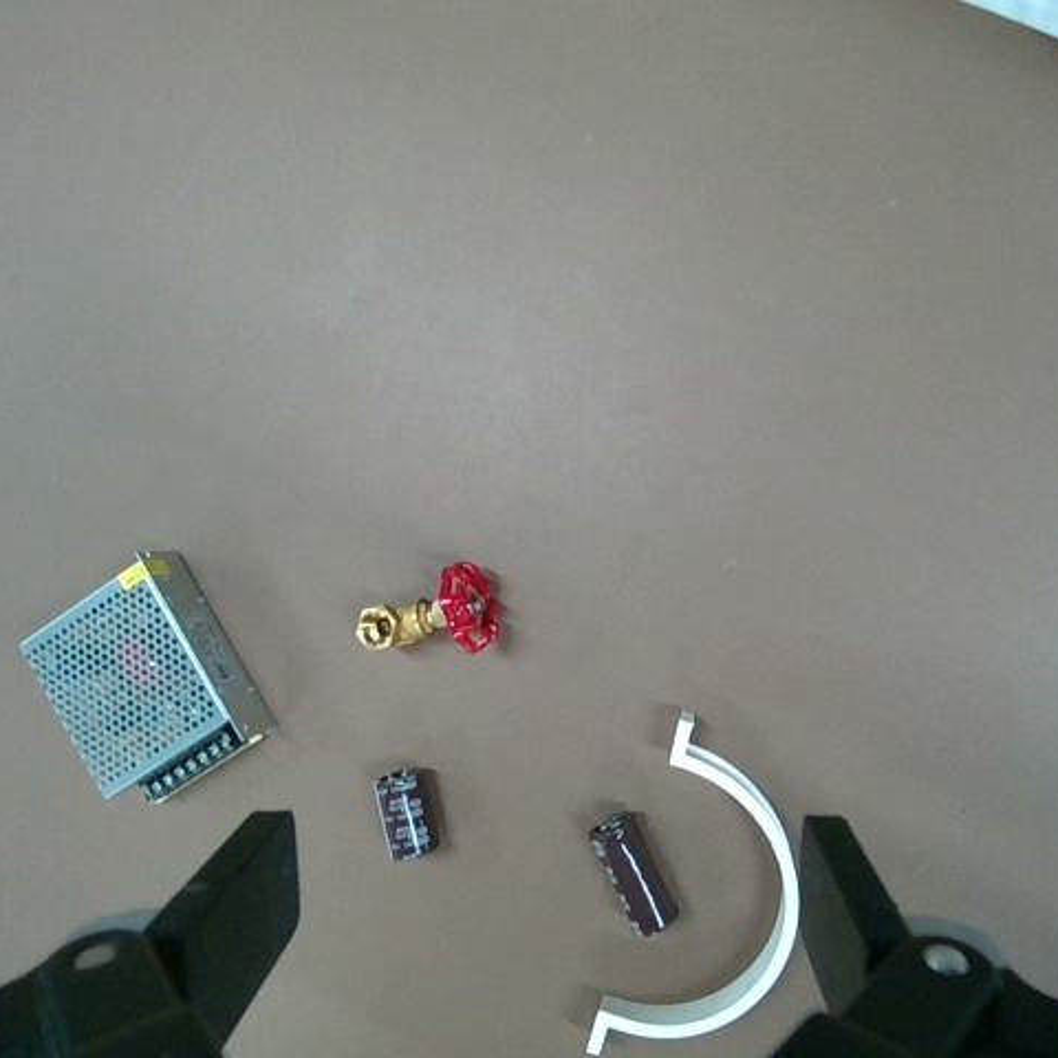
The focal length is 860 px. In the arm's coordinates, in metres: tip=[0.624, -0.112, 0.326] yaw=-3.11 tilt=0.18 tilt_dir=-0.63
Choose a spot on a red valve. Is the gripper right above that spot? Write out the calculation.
Red valve: at (470, 605)
Going straight down, the gripper lands at: (668, 658)
Gap right in the picture ≈ -0.104 m
Gap up in the picture ≈ 0.033 m
Picture right, in the arm's axes = (cos(yaw), sin(yaw)) = (cos(-3.11), sin(-3.11)) = (-1.000, -0.032)
Picture up, in the arm's axes = (-sin(yaw), cos(yaw)) = (0.032, -1.000)
Move = gap right · picture right + gap up · picture up = -0.104 · (-1.000, -0.032) + 0.033 · (0.032, -1.000) = (0.105, -0.030) m
Goal = tip + move = (0.624, -0.112) + (0.105, -0.030) = (0.729, -0.142) m
Distance to move = √(0.105² + (-0.030)²) = 0.109 m
Lined up (within 0.02 m)? 0.109 ≥ 0.02, so no
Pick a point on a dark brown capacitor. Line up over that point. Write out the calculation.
Dark brown capacitor: at (618, 838)
Going straight down, the gripper lands at: (668, 658)
Gap right in the picture ≈ -0.027 m
Gap up in the picture ≈ -0.097 m
Picture right, in the arm's axes = (cos(yaw), sin(yaw)) = (cos(-3.11), sin(-3.11)) = (-1.000, -0.032)
Picture up, in the arm's axes = (-sin(yaw), cos(yaw)) = (0.032, -1.000)
Move = gap right · picture right + gap up · picture up = -0.027 · (-1.000, -0.032) + (-0.097) · (0.032, -1.000) = (0.024, 0.098) m
Goal = tip + move = (0.624, -0.112) + (0.024, 0.098) = (0.648, -0.014) m
Distance to move = √(0.024² + 0.098²) = 0.101 m
Lined up before the move (within 0.02 m)? 0.101 ≥ 0.02, so no
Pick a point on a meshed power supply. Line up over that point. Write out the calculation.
Meshed power supply: at (157, 699)
Going straight down, the gripper lands at: (668, 658)
Gap right in the picture ≈ -0.300 m
Gap up in the picture ≈ -0.022 m
Picture right, in the arm's axes = (cos(yaw), sin(yaw)) = (cos(-3.11), sin(-3.11)) = (-1.000, -0.032)
Picture up, in the arm's axes = (-sin(yaw), cos(yaw)) = (0.032, -1.000)
Move = gap right · picture right + gap up · picture up = -0.300 · (-1.000, -0.032) + (-0.022) · (0.032, -1.000) = (0.299, 0.032) m
Goal = tip + move = (0.624, -0.112) + (0.299, 0.032) = (0.923, -0.080) m
Distance to move = √(0.299² + 0.032²) = 0.301 m
Lined up before the move (within 0.02 m)? 0.301 ≥ 0.02, so no
